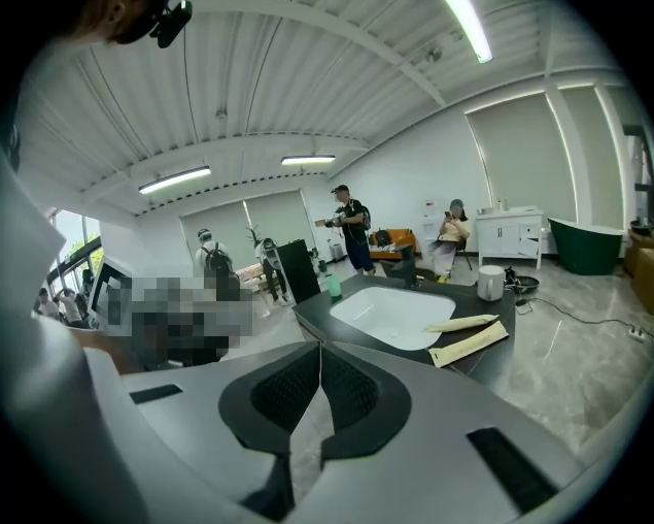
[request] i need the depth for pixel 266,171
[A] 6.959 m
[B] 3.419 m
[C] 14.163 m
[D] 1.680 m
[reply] [B] 3.419 m
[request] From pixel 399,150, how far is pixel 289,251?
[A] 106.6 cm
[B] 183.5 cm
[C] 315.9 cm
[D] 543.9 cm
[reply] [C] 315.9 cm
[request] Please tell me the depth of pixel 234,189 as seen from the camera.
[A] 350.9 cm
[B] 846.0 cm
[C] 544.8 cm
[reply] [A] 350.9 cm
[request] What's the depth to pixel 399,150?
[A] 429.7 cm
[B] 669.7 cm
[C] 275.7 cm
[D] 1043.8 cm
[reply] [C] 275.7 cm
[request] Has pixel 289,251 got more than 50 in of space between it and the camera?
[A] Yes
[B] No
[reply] [A] Yes
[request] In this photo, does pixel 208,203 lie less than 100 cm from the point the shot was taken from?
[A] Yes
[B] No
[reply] [B] No
